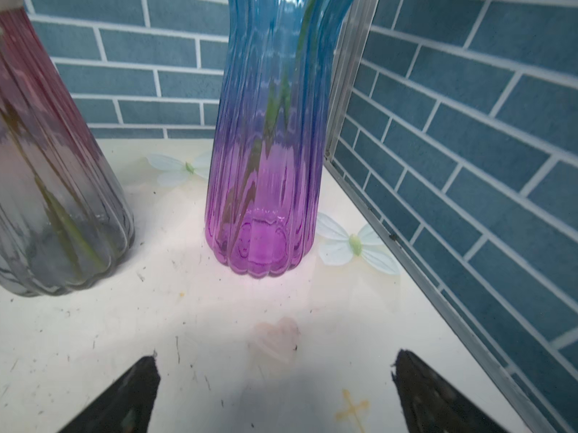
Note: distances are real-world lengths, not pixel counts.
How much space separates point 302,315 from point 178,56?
0.39 m

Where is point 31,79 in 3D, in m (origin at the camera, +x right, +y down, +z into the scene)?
(-0.133, -0.066, 0.120)

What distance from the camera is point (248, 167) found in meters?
0.17

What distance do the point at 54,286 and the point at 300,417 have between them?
0.20 metres

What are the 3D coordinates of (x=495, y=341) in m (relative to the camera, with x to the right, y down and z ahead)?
(0.221, 0.126, 0.273)

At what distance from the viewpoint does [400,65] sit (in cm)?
36.9

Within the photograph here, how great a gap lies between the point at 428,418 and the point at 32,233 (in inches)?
8.75

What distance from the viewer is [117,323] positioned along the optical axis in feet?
0.56

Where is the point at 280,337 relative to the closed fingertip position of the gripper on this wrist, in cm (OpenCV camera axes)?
(0.1, 3.6, 9.8)

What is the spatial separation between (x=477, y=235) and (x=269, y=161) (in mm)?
256

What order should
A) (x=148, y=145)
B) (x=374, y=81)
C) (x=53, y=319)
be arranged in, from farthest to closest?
(x=374, y=81)
(x=148, y=145)
(x=53, y=319)

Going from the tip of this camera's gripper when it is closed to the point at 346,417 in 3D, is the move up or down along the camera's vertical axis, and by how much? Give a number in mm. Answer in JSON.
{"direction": "down", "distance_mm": 70}

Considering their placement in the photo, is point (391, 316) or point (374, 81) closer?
point (391, 316)

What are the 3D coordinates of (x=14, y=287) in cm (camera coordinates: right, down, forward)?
(-19.5, 4.7, 15.8)

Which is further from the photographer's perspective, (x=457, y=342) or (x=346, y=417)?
(x=457, y=342)

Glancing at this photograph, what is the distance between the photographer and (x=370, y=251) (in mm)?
285

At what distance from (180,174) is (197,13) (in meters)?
0.21

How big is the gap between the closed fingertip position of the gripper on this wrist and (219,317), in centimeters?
11.4

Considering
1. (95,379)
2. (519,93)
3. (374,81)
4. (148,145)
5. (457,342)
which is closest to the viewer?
(95,379)

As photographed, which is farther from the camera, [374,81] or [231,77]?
[374,81]

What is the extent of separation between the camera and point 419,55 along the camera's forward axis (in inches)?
13.36

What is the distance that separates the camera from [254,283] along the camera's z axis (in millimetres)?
222

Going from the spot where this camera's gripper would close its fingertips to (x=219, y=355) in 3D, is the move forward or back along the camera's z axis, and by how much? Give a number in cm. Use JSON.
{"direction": "forward", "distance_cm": 7.9}

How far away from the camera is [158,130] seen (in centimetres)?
41.0

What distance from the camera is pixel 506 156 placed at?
25.9cm

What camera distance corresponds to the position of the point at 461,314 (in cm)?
30.4

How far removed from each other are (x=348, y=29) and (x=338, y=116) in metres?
0.13
